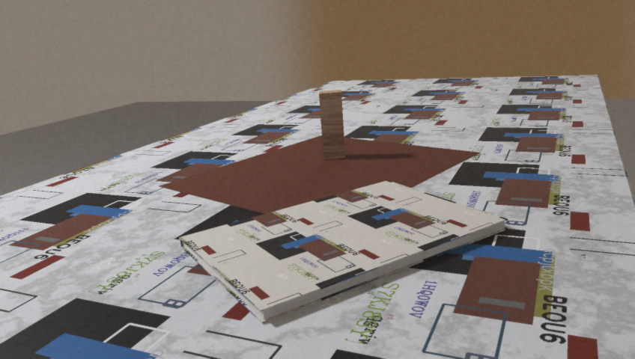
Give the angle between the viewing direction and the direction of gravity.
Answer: Approx. 73°
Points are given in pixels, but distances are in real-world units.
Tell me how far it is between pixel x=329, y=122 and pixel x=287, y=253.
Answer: Approx. 32.0 cm
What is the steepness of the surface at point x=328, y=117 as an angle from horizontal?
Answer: Approx. 90°
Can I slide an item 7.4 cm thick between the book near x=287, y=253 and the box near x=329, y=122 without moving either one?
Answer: Yes
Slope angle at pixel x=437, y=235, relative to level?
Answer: Approx. 0°
